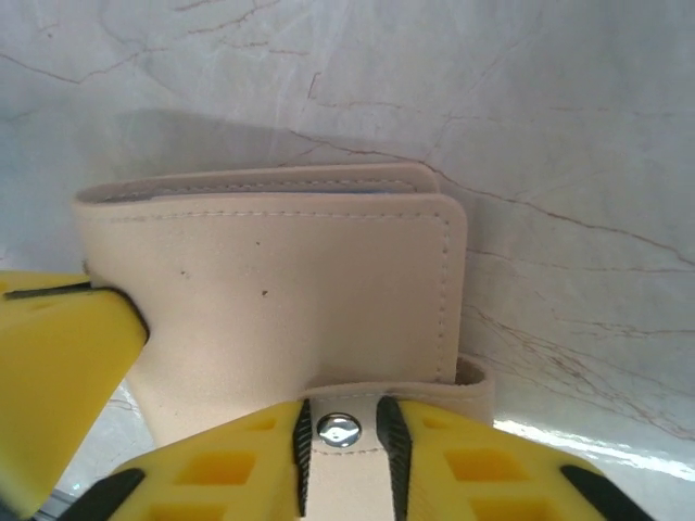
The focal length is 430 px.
**Question:** closer one? the spot at (65, 258) / the spot at (571, 394)
Tell me briefly.
**Answer:** That's the spot at (571, 394).

**Question:** What's the camera depth reading for the spot at (229, 76) (centimetres)? Tell me briefly.
**Answer:** It's 8.4cm away.

**Question:** How much distance separates the camera from the spot at (54, 278) (centimetres)? Tell me briefly.
**Answer:** It's about 9.9cm away.

**Question:** Give the depth of the spot at (227, 80) relative to the camera. [centimetres] Tell me briefly.
**Answer:** Close to 8.5cm.

**Question:** Checking: how far is the spot at (54, 278) from the spot at (229, 76) (centimetres)? Tell me briefly.
**Answer:** About 6.2cm apart.

